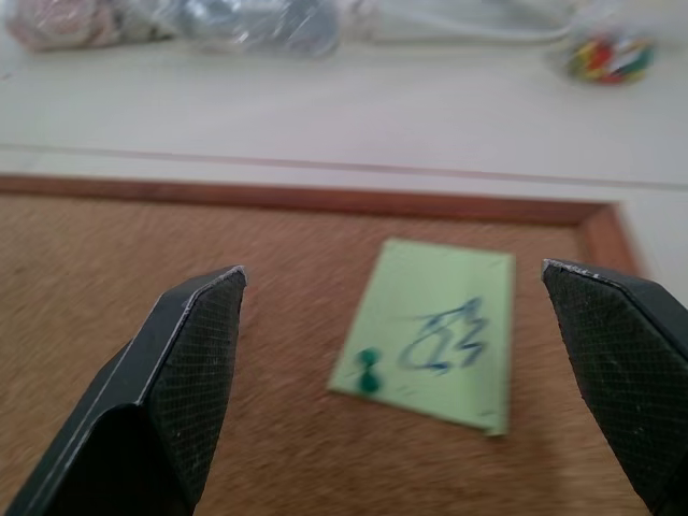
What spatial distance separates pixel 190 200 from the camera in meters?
0.222

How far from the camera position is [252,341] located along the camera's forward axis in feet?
0.500

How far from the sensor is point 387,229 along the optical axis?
0.640 ft

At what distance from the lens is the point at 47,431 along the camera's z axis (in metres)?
0.133

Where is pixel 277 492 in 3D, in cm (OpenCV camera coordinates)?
(-1.7, 6.5, 11.5)

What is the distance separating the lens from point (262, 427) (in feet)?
0.423

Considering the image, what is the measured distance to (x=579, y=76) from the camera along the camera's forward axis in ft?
1.070

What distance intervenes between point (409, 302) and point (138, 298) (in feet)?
0.361

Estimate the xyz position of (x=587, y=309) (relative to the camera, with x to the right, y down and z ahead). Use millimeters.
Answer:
(49, 10, 83)

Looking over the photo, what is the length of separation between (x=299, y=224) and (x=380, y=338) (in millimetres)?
76

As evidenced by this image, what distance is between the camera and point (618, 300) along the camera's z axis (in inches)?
2.85

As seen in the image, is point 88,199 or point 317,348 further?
point 88,199

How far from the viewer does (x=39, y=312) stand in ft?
0.553

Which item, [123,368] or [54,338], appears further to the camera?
[54,338]

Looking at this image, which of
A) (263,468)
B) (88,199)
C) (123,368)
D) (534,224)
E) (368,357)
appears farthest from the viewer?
(88,199)

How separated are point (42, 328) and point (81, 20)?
0.497 m

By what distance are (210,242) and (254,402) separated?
0.287 feet

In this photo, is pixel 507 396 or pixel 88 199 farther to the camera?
pixel 88 199

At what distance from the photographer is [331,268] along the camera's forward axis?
0.586 feet

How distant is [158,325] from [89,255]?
0.502ft

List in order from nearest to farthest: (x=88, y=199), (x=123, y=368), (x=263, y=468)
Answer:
(x=123, y=368), (x=263, y=468), (x=88, y=199)

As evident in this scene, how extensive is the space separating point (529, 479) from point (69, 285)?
0.615ft

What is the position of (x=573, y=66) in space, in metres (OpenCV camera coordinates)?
(0.182, -0.149, 0.322)
